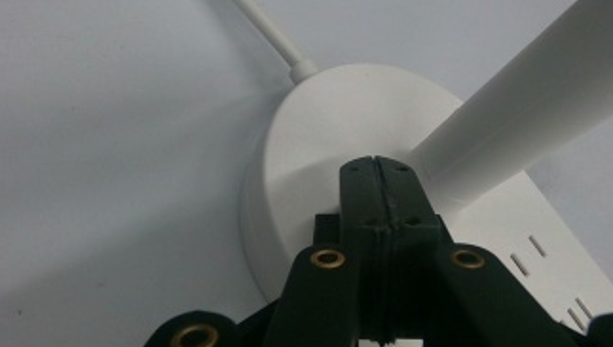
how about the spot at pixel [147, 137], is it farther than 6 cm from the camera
yes
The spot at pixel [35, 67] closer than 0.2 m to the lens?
yes
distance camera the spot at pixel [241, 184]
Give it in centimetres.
The depth of the spot at pixel [241, 184] is 13.4 cm.
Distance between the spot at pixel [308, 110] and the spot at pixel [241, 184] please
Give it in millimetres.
Taking depth into account, the spot at pixel [308, 110] and the spot at pixel [241, 184] are 32 mm apart.
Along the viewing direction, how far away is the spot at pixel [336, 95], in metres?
From the lens, the spot at pixel [336, 95] is about 0.131 m away.
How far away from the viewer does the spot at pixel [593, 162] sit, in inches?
Looking through the camera, the spot at pixel [593, 162] is about 8.7 in away.
